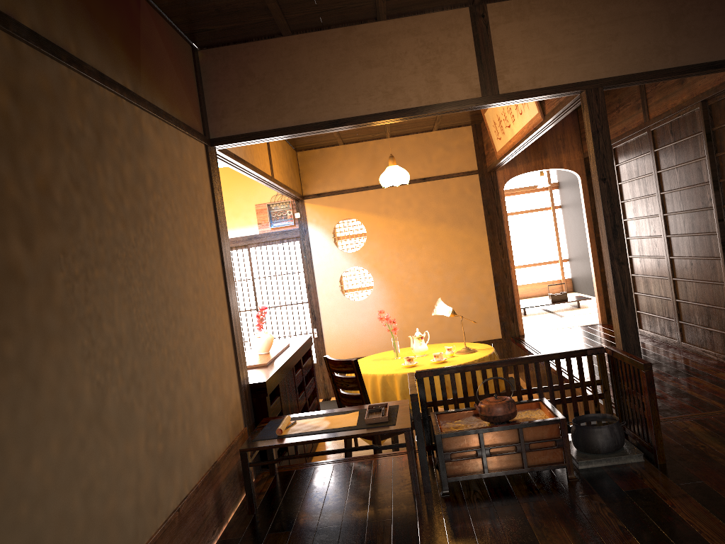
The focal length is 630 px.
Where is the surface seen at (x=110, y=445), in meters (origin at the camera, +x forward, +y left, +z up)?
(2.08, 0.83, -0.64)

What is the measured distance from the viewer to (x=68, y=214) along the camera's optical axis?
6.63 ft

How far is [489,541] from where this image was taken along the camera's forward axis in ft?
8.34

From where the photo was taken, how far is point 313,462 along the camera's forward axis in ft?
12.7

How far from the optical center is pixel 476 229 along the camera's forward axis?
758cm

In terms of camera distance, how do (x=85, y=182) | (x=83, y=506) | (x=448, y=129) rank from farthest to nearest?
(x=448, y=129) → (x=85, y=182) → (x=83, y=506)

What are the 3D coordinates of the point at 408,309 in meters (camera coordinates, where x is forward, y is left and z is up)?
(7.63, -0.55, -0.67)

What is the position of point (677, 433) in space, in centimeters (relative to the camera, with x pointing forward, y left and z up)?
(347, -174, -99)

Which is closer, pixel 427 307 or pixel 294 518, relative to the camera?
pixel 294 518

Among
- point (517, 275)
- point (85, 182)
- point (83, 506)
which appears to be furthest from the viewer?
point (517, 275)

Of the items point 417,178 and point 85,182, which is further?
point 417,178

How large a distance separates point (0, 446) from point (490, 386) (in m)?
4.17

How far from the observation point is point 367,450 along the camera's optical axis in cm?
538

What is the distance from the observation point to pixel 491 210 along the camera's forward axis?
7.57 m

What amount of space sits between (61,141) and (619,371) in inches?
118

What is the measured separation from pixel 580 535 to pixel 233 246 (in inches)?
235

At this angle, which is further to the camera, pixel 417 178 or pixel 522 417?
pixel 417 178

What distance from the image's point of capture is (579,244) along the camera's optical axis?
35.7ft

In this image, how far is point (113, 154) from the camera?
243cm

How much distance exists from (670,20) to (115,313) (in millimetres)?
3420

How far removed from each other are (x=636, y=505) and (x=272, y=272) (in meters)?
7.40

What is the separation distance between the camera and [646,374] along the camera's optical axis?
308cm

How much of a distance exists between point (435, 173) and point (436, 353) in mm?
2979
